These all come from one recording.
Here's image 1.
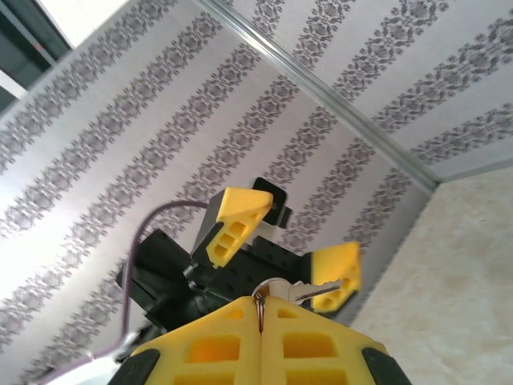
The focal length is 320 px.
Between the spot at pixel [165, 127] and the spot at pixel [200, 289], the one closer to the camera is the spot at pixel [200, 289].
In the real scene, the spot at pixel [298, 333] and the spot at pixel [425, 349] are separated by 53.2 cm, point to point.
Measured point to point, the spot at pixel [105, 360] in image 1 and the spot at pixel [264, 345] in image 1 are 36.3 cm apart.
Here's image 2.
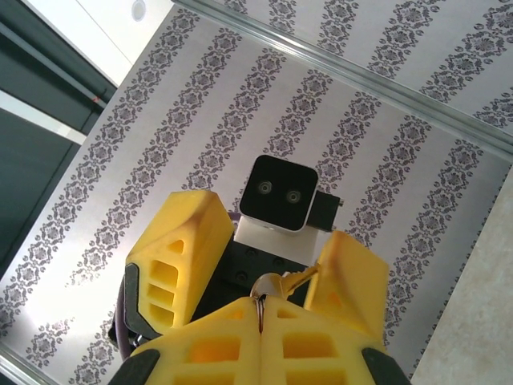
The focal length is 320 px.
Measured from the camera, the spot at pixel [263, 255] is 17.6 cm away.
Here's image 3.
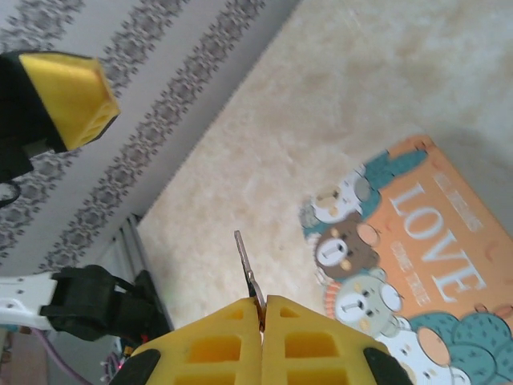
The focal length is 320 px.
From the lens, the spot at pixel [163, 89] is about 68.9 cm away.
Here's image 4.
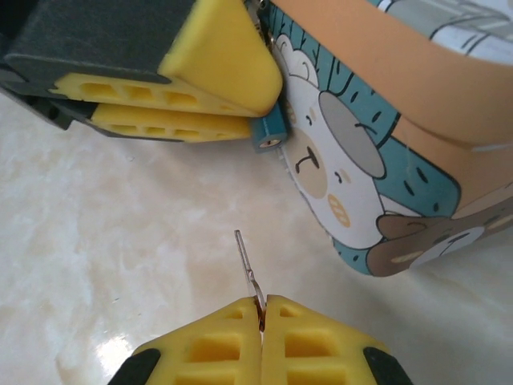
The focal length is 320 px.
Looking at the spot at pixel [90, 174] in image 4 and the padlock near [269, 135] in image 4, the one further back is the spot at pixel [90, 174] in image 4.
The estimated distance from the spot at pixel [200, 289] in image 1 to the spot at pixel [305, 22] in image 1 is 68.8 cm.
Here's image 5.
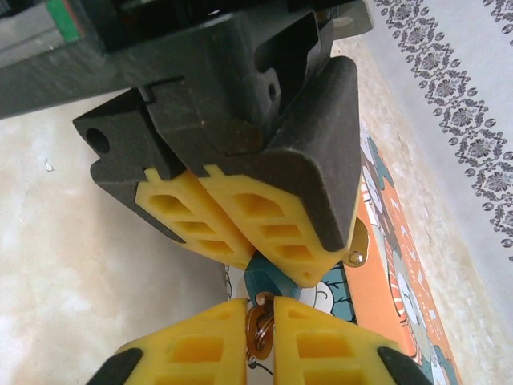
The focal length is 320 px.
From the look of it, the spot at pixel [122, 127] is 6.2 cm from the camera.
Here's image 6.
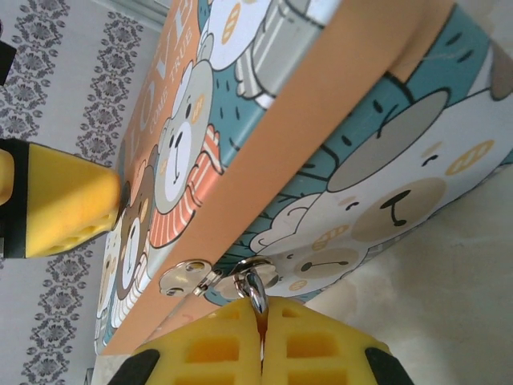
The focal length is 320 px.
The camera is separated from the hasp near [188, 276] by 8.7 cm.
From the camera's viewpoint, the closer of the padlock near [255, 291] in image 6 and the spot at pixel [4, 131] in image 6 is the padlock near [255, 291] in image 6.
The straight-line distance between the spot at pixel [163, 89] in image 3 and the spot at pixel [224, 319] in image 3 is 69.4 cm.
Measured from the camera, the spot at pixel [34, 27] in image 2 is 211.4 cm away.
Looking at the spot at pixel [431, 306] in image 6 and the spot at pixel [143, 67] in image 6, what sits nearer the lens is the spot at pixel [431, 306] in image 6.
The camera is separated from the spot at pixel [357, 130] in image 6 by 5.8 cm.
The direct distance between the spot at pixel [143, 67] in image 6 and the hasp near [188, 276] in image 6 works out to 68.9 cm.
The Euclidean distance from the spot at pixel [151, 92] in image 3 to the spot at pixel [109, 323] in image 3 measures 47.1 cm.
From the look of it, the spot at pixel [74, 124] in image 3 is 18.6 cm from the camera.
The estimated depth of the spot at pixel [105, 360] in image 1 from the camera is 34.8 cm.
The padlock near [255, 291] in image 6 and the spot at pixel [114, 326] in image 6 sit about 6.1 cm from each other.
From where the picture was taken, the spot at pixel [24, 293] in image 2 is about 79.1 cm away.
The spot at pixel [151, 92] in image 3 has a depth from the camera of 68.0 cm.
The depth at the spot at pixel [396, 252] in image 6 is 10.5 cm.
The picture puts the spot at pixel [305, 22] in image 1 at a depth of 72.3 cm.
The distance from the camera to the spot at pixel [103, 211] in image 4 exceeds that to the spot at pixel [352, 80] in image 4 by 11.8 cm.
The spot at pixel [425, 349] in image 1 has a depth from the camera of 48.9 cm.
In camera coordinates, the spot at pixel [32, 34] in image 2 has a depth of 212.6 cm.
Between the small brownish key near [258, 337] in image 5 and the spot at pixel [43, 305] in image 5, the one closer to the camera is the small brownish key near [258, 337] in image 5.
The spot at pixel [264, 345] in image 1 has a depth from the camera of 6.5 cm.
